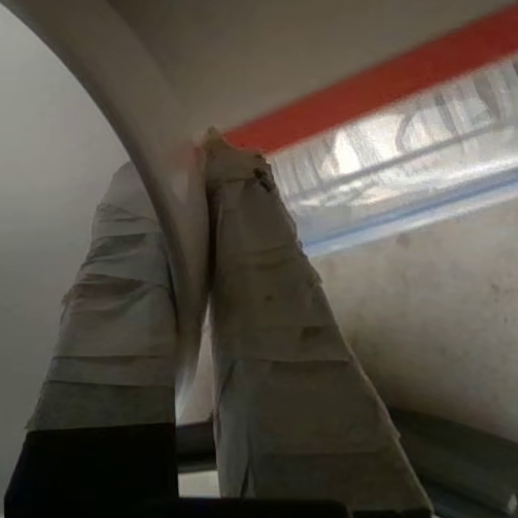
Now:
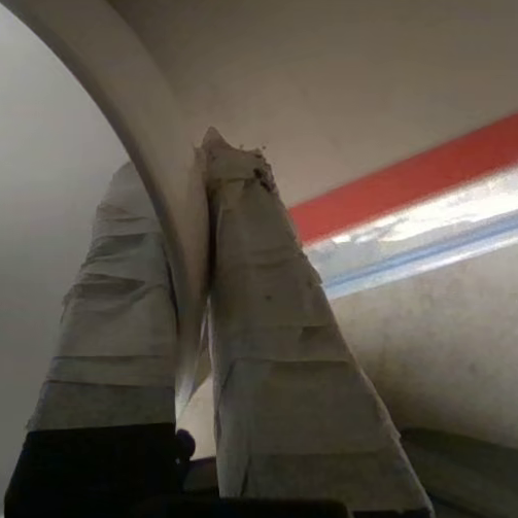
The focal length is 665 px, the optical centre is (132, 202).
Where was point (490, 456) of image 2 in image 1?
[454, 434]
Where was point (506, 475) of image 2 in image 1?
[468, 451]
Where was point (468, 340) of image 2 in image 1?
[438, 322]
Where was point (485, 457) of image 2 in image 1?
[449, 435]
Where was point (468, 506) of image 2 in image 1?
[429, 476]
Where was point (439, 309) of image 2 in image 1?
[412, 291]
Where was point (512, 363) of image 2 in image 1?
[480, 346]
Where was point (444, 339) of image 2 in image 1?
[416, 321]
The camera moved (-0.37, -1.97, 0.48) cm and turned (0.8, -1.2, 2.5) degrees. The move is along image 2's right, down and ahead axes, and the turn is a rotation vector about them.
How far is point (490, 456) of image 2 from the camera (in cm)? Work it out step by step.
Match in image 1: (454, 434)
Lens distortion: too large to triangulate
Depth by eye ≈ 56.9 cm
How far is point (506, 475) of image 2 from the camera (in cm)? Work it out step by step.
Match in image 1: (468, 451)
Lens distortion: too large to triangulate
Depth by eye ≈ 52.7 cm
